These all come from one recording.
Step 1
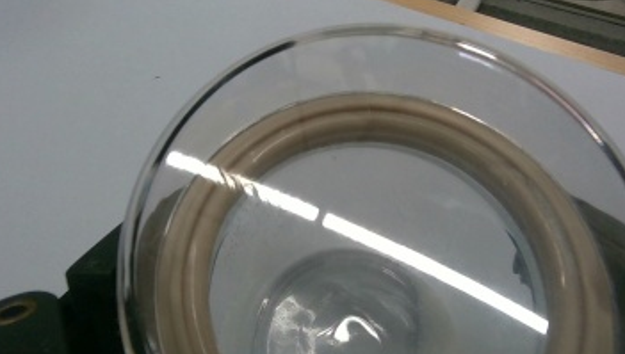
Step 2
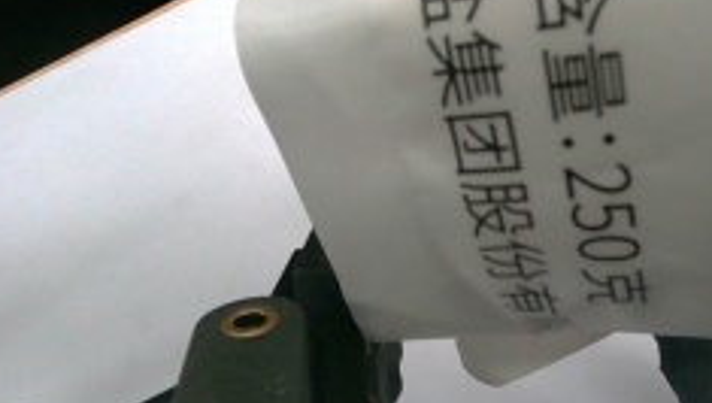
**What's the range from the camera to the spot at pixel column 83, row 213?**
0.270 metres

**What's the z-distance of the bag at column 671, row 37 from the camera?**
0.049 metres

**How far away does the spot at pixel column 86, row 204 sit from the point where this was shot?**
0.273 metres

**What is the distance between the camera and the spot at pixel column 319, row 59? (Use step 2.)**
0.062 metres

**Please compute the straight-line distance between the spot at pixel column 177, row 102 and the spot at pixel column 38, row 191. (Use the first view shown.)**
0.080 metres

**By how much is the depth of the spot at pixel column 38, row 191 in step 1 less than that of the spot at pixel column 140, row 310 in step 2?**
0.038 metres

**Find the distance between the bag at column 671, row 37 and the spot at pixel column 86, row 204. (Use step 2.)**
0.258 metres

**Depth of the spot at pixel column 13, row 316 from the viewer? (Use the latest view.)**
0.239 metres

